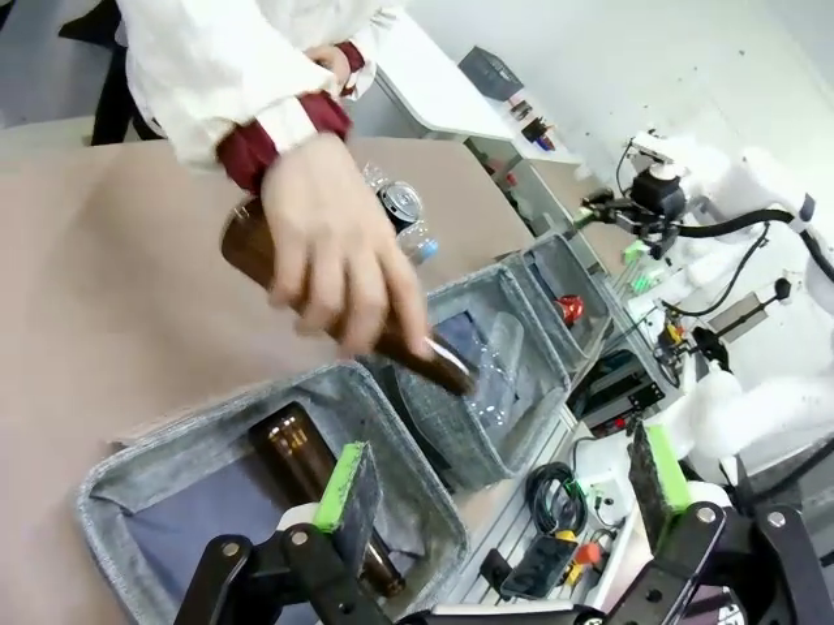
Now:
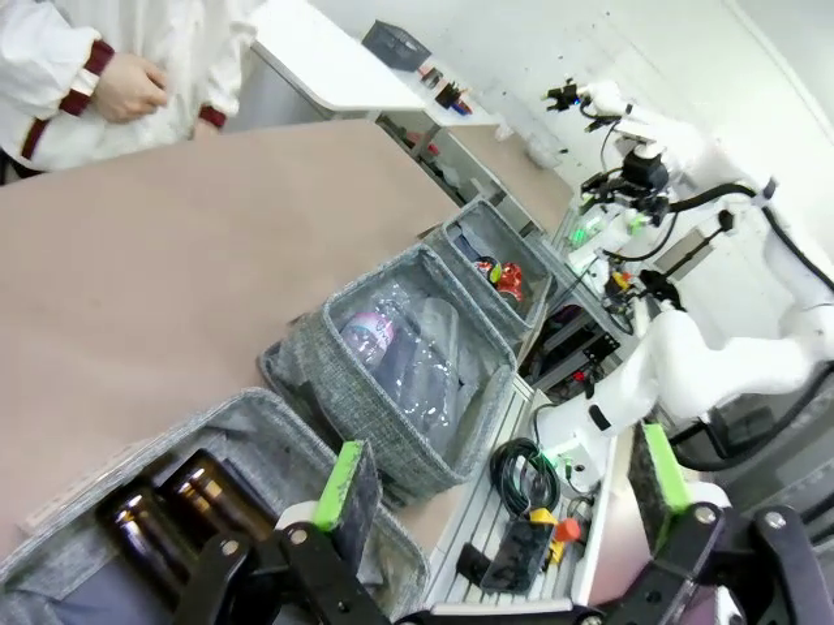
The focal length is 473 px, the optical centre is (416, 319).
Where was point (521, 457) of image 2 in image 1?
[556, 481]
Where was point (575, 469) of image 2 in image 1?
[604, 501]
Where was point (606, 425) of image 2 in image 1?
hidden
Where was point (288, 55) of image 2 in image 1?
[394, 70]
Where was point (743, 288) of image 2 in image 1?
[791, 359]
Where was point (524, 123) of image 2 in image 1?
[603, 166]
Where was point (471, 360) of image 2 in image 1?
[528, 377]
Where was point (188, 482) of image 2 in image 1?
[278, 427]
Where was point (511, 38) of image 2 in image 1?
[600, 81]
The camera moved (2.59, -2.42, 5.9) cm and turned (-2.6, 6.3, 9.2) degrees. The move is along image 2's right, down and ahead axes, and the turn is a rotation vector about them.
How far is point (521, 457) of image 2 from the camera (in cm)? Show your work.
In image 1: (556, 481)
Lens distortion: too large to triangulate
Depth by eye: about 87.0 cm
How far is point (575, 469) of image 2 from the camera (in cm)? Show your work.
In image 1: (604, 501)
Lens distortion: too large to triangulate
Depth by eye: about 90.3 cm
